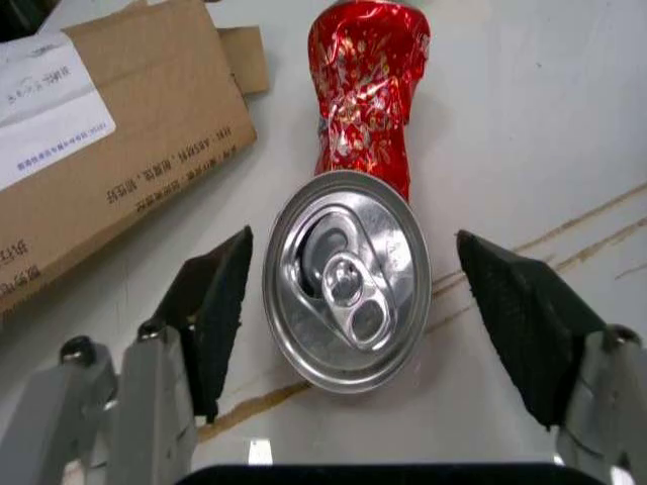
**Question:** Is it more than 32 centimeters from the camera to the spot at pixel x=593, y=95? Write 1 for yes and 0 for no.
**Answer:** 0

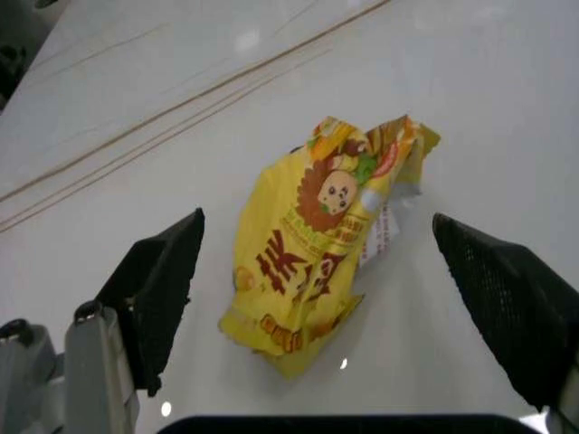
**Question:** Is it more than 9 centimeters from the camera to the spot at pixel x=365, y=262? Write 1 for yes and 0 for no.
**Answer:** 1

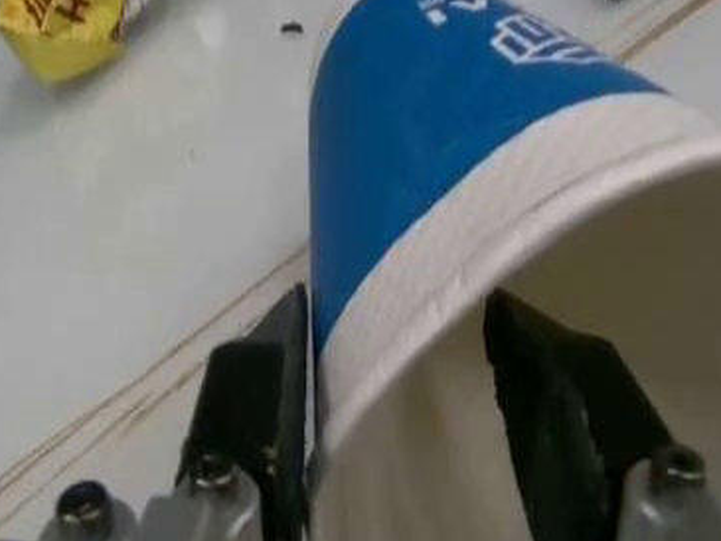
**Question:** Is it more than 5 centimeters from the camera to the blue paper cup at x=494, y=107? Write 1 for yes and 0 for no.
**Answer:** 1

